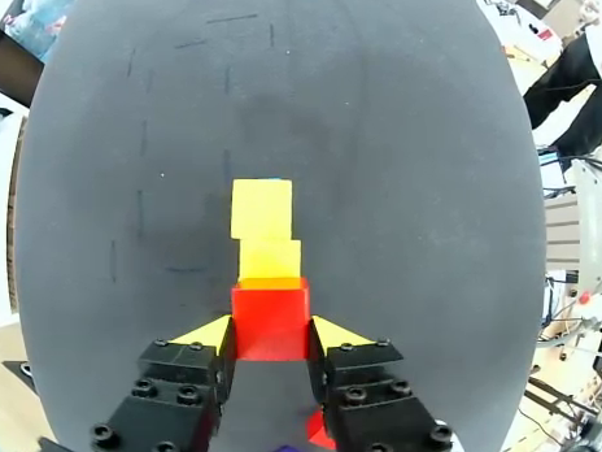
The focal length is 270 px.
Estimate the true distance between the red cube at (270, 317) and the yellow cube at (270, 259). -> approx. 3 cm
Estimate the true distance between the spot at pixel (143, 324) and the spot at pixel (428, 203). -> approx. 29 cm
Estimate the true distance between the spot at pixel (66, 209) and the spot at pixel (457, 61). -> approx. 48 cm
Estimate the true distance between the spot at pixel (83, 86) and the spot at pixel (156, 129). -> approx. 14 cm
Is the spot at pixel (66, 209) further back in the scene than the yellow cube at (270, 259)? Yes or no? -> yes
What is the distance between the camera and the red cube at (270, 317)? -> approx. 10 cm
